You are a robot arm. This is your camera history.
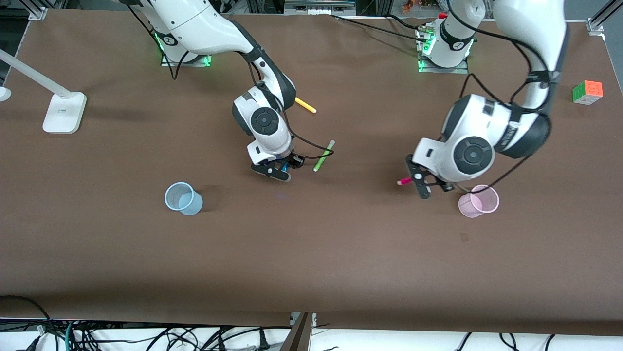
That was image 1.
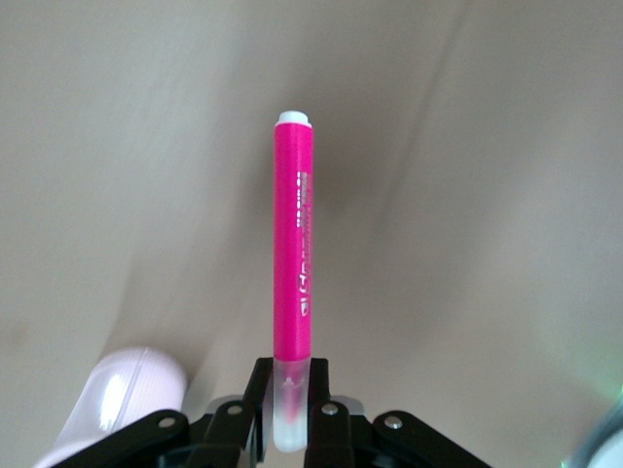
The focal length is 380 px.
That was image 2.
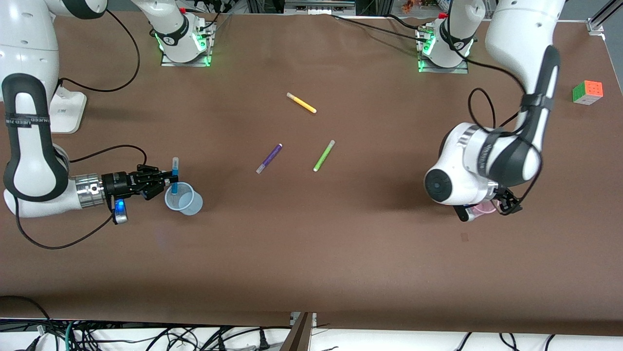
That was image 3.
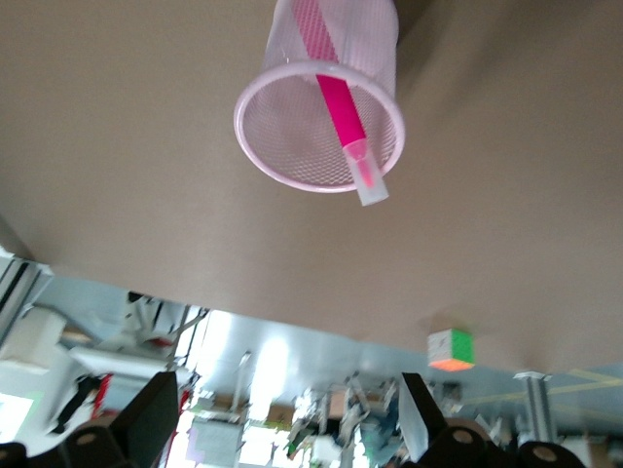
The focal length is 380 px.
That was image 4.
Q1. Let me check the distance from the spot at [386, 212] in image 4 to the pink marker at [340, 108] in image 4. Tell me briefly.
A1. The distance is about 22.5 cm.

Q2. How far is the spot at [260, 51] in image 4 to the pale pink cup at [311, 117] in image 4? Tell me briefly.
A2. Estimated: 6.2 cm.

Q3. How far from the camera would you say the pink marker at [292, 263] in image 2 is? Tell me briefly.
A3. It's roughly 14.3 cm from the lens.

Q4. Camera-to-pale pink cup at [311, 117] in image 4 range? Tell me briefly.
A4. Roughly 24.6 cm from the viewpoint.

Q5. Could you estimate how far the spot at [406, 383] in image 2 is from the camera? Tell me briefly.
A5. Close to 37.4 cm.

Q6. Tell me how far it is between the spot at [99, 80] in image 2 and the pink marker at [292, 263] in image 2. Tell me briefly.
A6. Estimated: 19.4 cm.

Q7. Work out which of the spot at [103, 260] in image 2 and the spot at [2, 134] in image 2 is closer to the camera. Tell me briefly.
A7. Pretty sure it's the spot at [2, 134] in image 2.

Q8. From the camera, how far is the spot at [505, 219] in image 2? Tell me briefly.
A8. Somewhere near 32.9 cm.

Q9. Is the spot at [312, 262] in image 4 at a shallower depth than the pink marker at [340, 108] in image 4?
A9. No

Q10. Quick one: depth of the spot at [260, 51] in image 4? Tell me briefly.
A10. 25.7 cm, roughly.

